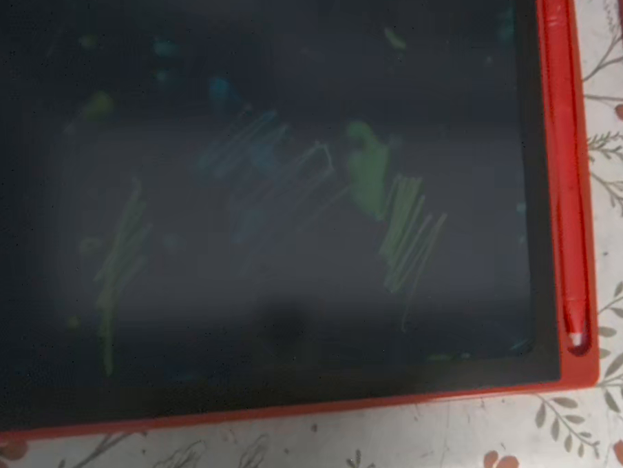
distance from the small red tablet at x=166, y=166 to the red stylus at x=568, y=166: 0.128 m
depth of the red stylus at x=568, y=166: 0.151 m
point x=167, y=373 to point x=196, y=395 dist: 0.010 m
real distance point x=40, y=291 to point x=131, y=242: 0.026 m
